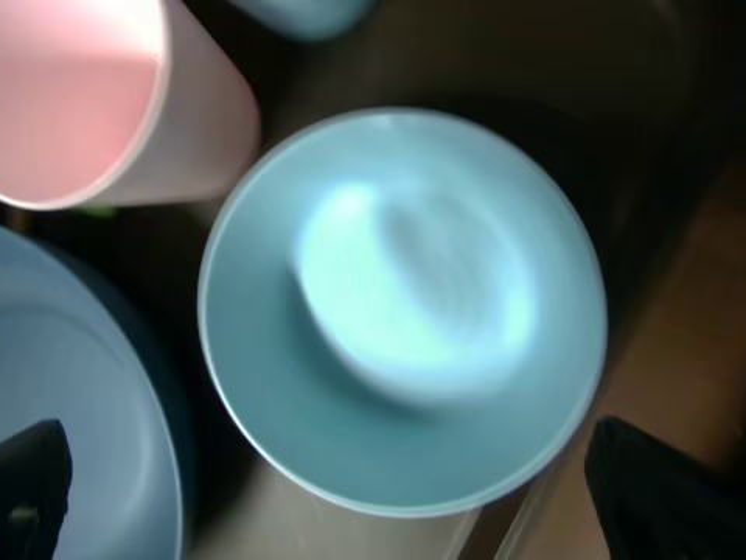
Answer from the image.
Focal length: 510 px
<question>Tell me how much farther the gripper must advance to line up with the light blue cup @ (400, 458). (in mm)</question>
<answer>Still 58 mm.</answer>
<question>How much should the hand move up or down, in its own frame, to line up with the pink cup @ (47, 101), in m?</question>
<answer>You'd move 0.057 m up.</answer>
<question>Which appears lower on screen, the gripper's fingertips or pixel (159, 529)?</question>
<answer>Pixel (159, 529) is lower in the photo.</answer>
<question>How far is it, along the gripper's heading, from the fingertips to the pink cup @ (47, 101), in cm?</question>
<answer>8.5 cm more.</answer>
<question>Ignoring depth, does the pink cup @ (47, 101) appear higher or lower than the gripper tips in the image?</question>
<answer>In the image, the pink cup @ (47, 101) appears higher than the gripper tips.</answer>
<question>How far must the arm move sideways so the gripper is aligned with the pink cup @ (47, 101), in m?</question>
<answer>Probably 0.085 m left.</answer>
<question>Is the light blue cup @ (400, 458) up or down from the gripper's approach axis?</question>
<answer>You'd move down.</answer>
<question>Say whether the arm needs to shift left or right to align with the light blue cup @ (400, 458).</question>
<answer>Looks like right.</answer>
